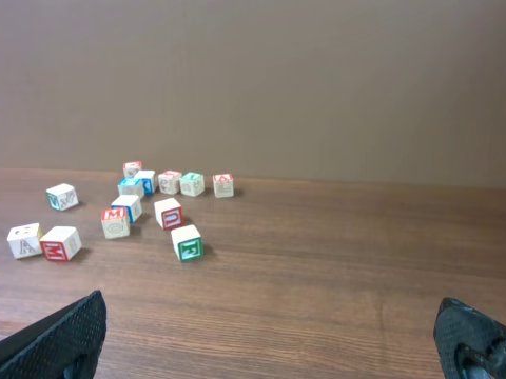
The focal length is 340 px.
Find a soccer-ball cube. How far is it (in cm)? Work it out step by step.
Pixel: (128, 201)
Edge pixels: (119, 196), (140, 215)
Apparent size = sqrt((140 - 119)**2 + (215 - 196)**2) = 28 px
Physical size ~ 3.9 cm
Distance from the camera = focal length * physical size / apparent size = 340 * 3.9 / 28 = 47.4 cm
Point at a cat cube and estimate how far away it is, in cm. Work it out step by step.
Pixel: (61, 243)
Edge pixels: (61, 226), (61, 260)
Apparent size = 260 - 226 = 34 px
Physical size ~ 4.1 cm
Distance from the camera = focal length * physical size / apparent size = 340 * 4.1 / 34 = 41.0 cm
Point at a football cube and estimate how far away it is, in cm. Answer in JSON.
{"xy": [61, 195], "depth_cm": 52.1}
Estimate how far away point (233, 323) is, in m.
0.329
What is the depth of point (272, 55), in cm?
54.7
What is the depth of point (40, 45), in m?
0.583
